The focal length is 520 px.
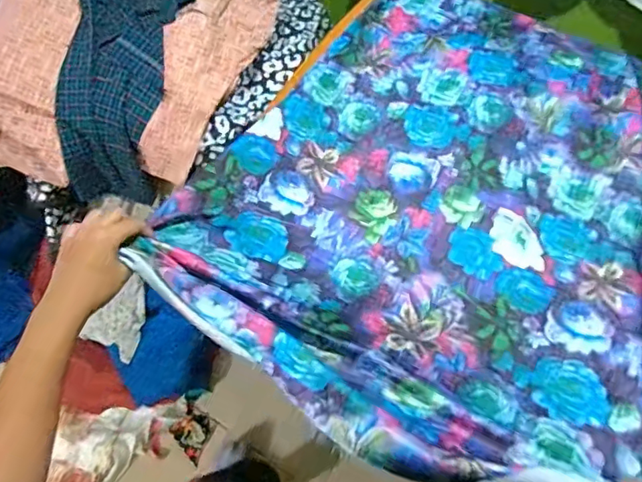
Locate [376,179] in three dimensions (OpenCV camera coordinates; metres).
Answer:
(0.075, -0.087, 0.718)

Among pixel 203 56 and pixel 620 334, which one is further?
pixel 203 56

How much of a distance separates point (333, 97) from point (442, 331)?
361 mm

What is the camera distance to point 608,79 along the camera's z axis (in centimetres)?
79.7

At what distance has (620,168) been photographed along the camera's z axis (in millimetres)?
722

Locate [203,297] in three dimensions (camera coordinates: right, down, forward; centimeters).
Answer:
(-11.9, 5.5, 52.8)

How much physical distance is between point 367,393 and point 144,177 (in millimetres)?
619

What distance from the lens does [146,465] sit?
1.245 m

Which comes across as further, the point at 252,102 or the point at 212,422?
the point at 212,422

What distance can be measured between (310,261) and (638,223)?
41.4 centimetres

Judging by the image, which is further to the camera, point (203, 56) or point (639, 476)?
point (203, 56)

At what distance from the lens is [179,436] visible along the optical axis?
1.274 meters

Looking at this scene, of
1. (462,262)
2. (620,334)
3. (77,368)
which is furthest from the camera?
(77,368)

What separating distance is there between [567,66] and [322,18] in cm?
51.6

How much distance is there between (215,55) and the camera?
2.920 ft

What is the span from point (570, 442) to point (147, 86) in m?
0.773

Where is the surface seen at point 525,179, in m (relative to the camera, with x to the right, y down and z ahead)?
(0.275, -0.086, 0.718)

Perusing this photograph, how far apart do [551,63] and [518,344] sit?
0.439 metres

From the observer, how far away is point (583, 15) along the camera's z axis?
1108 millimetres

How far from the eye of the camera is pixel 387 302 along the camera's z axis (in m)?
0.646

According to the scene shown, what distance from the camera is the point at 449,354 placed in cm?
60.9

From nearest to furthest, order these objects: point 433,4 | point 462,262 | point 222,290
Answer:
1. point 222,290
2. point 462,262
3. point 433,4

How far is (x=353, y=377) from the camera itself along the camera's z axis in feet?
1.858
